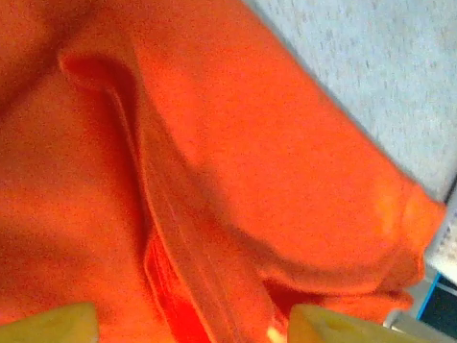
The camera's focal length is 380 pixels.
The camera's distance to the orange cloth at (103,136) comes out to fifteen centimetres.
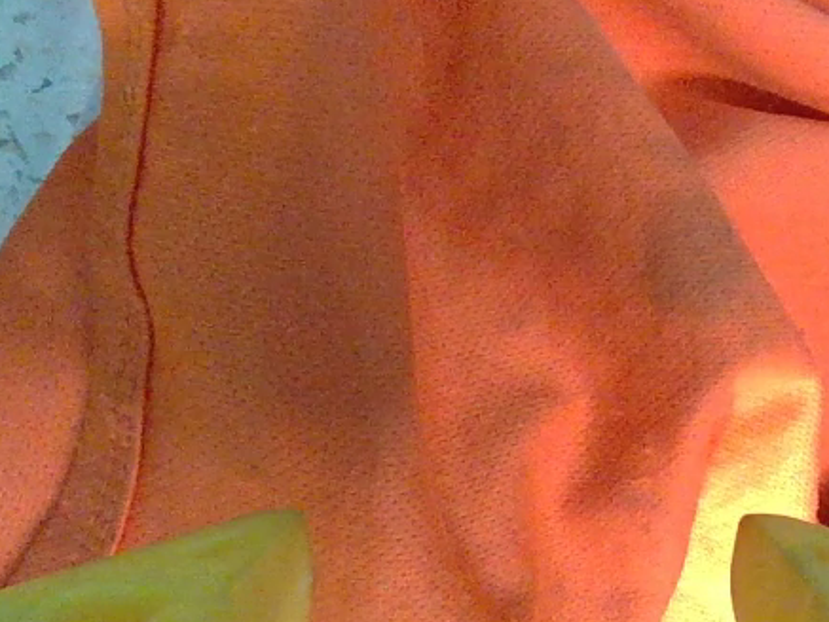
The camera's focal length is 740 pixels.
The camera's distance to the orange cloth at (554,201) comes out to fifteen centimetres.
